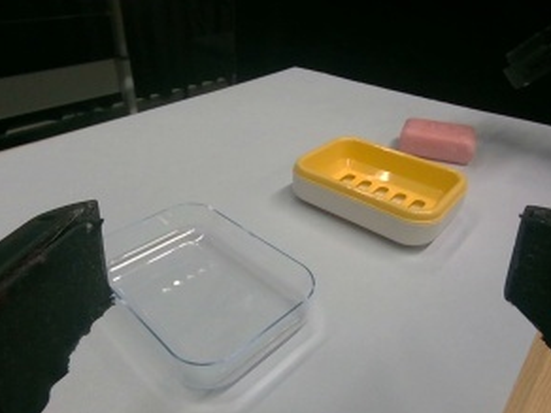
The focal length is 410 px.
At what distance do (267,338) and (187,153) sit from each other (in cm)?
28.2

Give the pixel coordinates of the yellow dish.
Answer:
(382, 191)

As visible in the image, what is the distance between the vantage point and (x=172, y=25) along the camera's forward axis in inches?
90.06

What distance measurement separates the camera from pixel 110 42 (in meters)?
2.03

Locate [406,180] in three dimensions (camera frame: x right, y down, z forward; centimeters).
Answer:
(12.0, -2.4, 37.8)

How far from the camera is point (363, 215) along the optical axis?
32.1 centimetres

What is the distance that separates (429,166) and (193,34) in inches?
92.11

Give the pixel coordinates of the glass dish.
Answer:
[208,289]

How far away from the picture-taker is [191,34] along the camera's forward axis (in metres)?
2.39

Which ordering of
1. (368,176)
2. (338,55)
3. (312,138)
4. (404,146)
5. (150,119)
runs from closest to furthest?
(368,176), (404,146), (312,138), (150,119), (338,55)

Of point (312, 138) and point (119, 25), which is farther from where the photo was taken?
point (119, 25)

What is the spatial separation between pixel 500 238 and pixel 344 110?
310mm

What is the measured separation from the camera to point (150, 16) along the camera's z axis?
2.18 metres

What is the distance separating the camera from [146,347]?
0.768 ft

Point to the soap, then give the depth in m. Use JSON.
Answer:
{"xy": [438, 140], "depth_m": 0.436}

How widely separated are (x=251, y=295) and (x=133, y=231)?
0.333 feet

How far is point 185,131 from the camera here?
50.4 cm

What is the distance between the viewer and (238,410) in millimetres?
205

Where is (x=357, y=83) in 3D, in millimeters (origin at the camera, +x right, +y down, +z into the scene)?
(139, -209, 697)

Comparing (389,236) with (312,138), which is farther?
(312,138)
